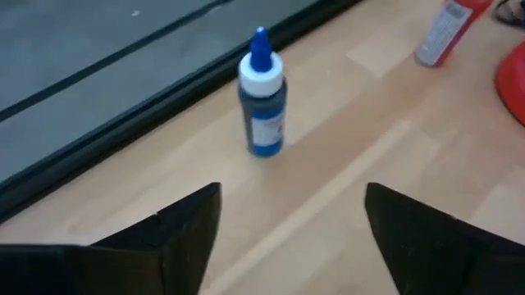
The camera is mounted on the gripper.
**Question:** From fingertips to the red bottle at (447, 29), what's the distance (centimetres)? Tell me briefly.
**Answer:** approx 25.0 cm

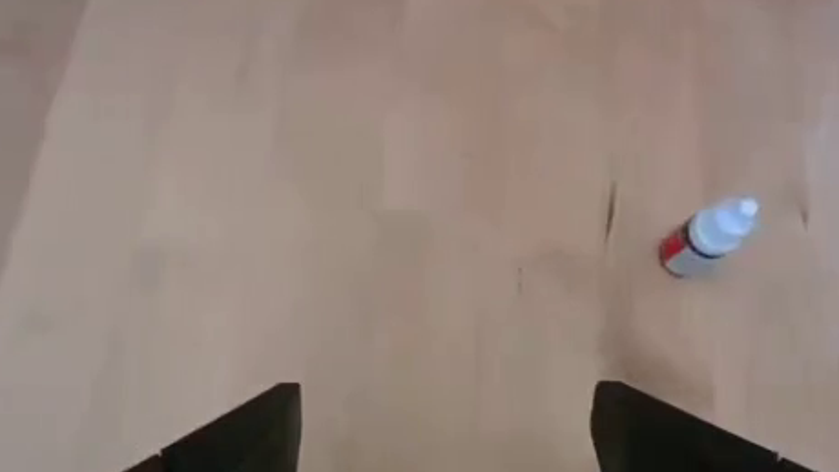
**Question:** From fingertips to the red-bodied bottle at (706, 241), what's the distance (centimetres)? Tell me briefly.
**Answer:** approx 15.8 cm

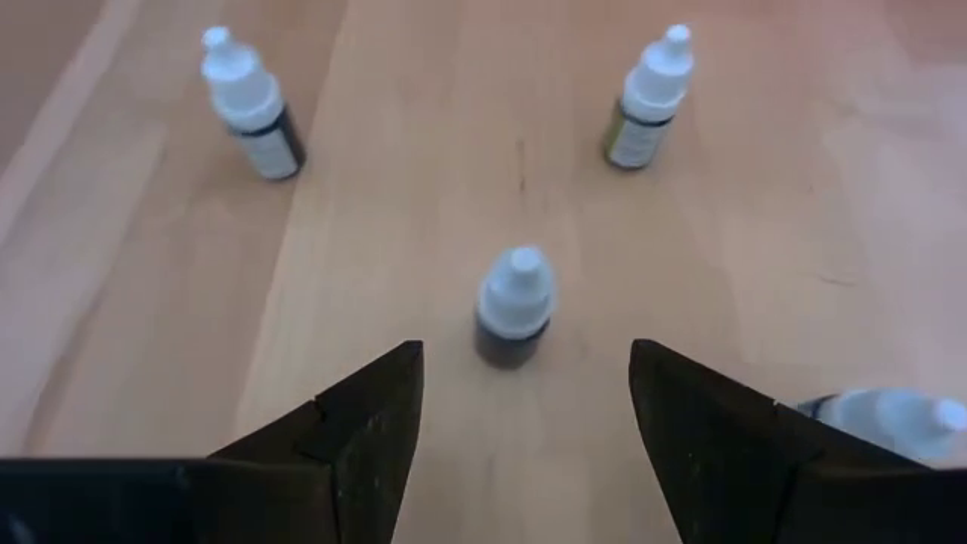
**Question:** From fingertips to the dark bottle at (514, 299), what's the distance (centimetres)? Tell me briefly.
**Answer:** approx 1.5 cm

